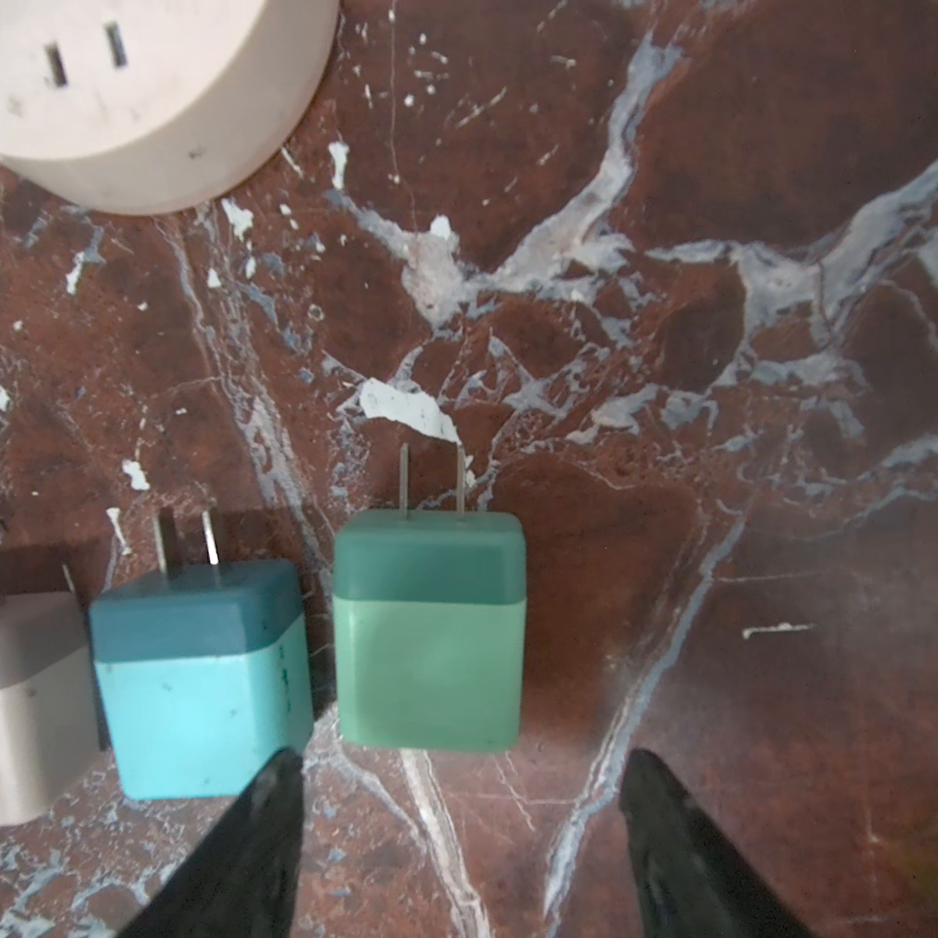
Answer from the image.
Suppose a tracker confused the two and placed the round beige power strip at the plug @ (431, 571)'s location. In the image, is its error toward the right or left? right
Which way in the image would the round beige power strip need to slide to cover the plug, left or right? right
